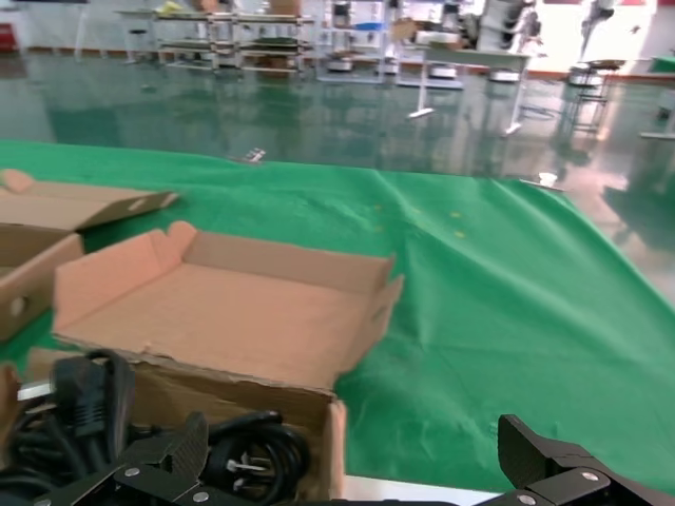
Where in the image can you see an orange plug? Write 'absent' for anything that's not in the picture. absent
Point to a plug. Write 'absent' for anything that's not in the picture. <248, 453>
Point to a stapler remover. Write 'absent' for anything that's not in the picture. absent
